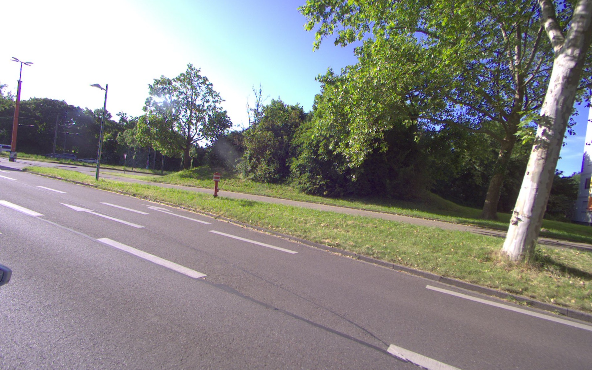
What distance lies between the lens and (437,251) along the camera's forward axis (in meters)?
8.10

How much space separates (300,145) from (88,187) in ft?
45.5

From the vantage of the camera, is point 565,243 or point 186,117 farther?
point 186,117

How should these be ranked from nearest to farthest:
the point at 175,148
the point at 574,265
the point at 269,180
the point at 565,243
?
the point at 574,265
the point at 565,243
the point at 269,180
the point at 175,148

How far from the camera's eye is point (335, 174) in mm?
19874

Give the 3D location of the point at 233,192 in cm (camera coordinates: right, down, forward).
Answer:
(-456, -8, 2169)

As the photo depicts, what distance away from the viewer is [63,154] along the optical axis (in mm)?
76040

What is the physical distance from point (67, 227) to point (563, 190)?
177 feet

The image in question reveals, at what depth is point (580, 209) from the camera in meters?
37.7

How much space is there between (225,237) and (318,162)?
43.3ft

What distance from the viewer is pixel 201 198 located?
15.4 meters

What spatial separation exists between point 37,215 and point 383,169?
17.6 meters

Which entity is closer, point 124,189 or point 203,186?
point 124,189

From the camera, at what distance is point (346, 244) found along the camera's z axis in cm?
837

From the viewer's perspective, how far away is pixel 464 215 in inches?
715

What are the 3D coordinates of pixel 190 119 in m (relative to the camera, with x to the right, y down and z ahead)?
(-12.42, -8.22, 35.18)

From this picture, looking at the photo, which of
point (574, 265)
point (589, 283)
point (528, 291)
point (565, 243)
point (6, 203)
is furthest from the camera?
point (565, 243)

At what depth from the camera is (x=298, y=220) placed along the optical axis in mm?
11015

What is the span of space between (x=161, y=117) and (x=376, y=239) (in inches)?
1222

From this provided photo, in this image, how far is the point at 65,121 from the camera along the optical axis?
71.0 metres

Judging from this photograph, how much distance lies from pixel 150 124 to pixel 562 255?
3256 centimetres

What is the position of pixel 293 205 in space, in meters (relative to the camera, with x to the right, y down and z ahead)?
(-0.19, 0.61, 15.75)

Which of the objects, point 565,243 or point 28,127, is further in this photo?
point 28,127
